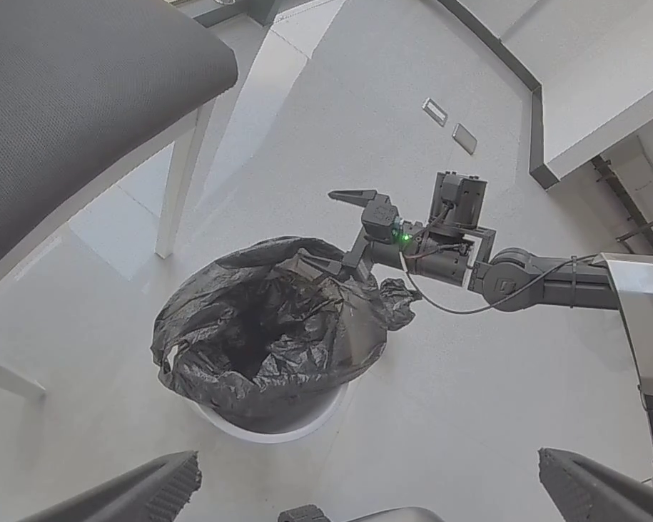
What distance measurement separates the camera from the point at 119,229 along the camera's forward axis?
2.155 feet

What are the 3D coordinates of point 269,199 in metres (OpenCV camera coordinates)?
(-0.133, -0.143, 0.853)

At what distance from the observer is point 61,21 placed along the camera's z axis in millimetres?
261

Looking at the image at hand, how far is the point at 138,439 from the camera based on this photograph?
0.527 meters

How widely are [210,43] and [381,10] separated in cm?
175.1

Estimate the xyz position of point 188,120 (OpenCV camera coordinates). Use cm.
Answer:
(-14.6, -14.8, 36.7)

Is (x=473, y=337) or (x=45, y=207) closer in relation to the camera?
(x=45, y=207)

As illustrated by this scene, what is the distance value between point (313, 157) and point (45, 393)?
0.803 m

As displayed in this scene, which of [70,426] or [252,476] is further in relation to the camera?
[252,476]

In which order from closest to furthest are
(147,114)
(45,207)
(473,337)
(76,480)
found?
1. (45,207)
2. (147,114)
3. (76,480)
4. (473,337)

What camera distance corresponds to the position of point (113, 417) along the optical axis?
0.523 meters

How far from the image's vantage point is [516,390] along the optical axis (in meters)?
0.981

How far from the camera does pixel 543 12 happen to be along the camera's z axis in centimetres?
200.9

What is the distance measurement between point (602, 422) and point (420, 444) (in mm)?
1001

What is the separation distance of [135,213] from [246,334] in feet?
1.289

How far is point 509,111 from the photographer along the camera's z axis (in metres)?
1.918

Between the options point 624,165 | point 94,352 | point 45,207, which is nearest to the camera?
point 45,207

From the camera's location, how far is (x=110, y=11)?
29.1 cm

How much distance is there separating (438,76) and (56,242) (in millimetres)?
1677

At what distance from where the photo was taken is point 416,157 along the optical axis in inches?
47.79

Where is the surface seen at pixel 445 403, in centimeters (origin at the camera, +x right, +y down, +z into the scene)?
(29.1, 35.3, 84.2)

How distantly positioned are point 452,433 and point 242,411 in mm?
633

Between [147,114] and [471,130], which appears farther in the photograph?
[471,130]
